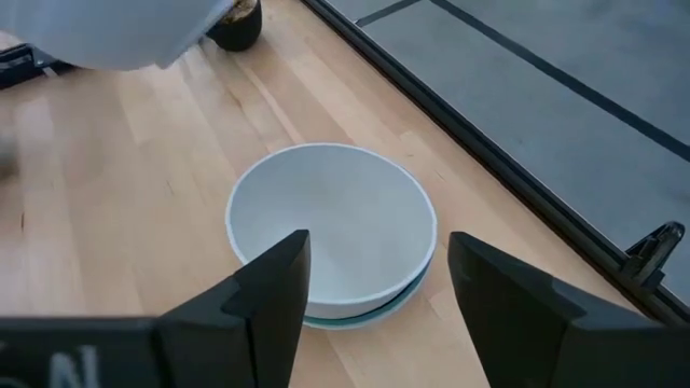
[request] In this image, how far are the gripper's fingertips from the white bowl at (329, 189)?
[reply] Roughly 203 mm
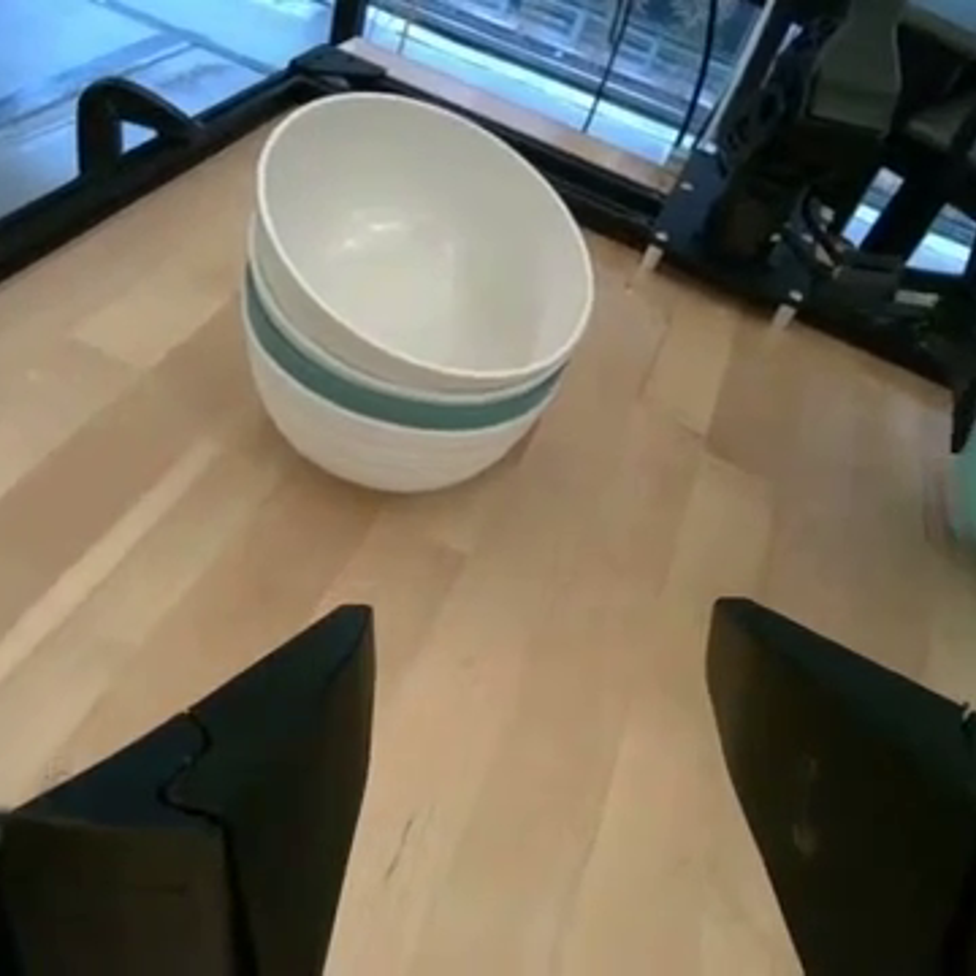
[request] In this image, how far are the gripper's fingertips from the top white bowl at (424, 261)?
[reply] Roughly 341 mm
